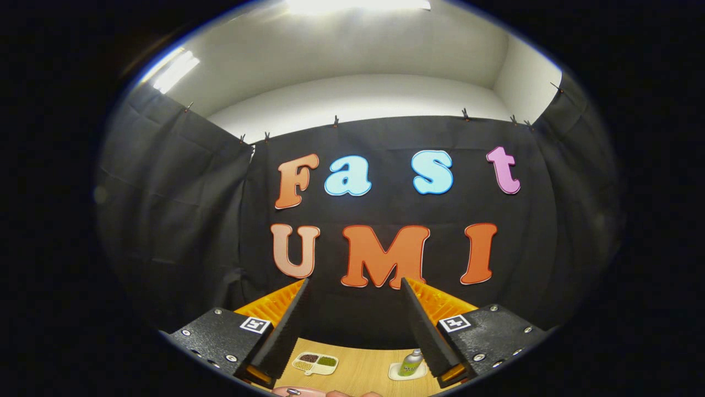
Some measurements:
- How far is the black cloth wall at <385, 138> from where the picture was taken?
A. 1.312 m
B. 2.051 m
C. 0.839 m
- C. 0.839 m
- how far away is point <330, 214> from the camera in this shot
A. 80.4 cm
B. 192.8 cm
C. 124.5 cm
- A. 80.4 cm
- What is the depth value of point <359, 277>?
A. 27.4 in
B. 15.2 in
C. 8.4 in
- A. 27.4 in
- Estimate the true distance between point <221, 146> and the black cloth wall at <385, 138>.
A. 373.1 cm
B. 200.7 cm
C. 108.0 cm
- C. 108.0 cm
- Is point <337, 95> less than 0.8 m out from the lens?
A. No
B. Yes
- A. No
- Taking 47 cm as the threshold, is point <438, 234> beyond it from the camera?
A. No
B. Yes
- B. Yes
